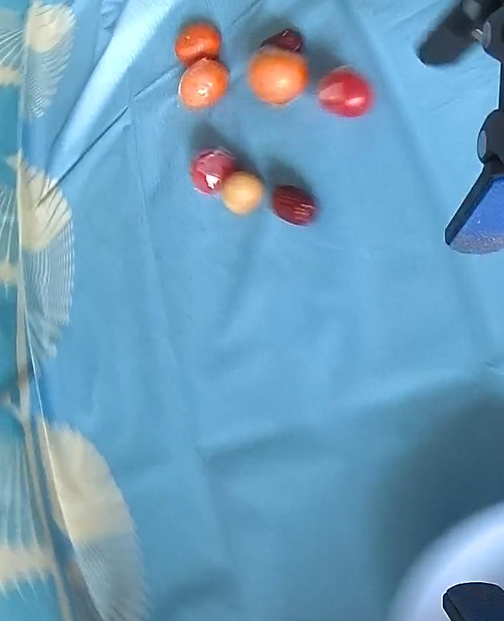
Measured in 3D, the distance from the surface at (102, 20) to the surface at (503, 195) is 54.0 cm.
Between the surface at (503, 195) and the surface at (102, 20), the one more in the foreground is the surface at (503, 195).
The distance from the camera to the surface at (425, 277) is 25.1 cm.
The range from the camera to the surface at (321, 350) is 29.1 cm.
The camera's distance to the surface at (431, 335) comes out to 24.7 cm.
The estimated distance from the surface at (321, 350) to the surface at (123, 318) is 19.5 cm.
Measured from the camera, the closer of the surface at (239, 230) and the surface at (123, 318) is the surface at (239, 230).
